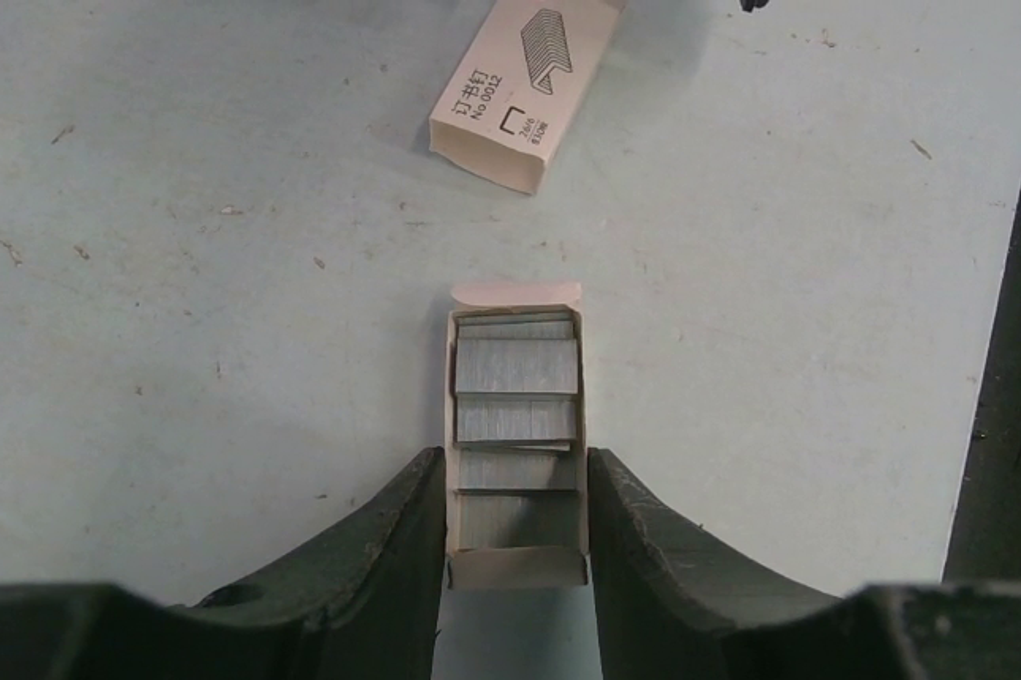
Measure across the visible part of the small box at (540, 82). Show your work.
Real size ~ 3.0 cm
Opposite edges: (470, 47), (580, 102)
Size in pixels = sqrt((580 - 470)**2 + (102 - 47)**2) = 123 px
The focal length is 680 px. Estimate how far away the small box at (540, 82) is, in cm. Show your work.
Depth = focal length * real size / size in pixels = 680 * 3.0 / 123 = 16.6 cm
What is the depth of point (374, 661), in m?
0.07
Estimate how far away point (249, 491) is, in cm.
15.6
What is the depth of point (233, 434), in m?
0.16
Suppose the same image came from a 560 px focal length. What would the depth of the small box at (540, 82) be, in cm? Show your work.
Depth = focal length * real size / size in pixels = 560 * 3.0 / 123 = 13.7 cm
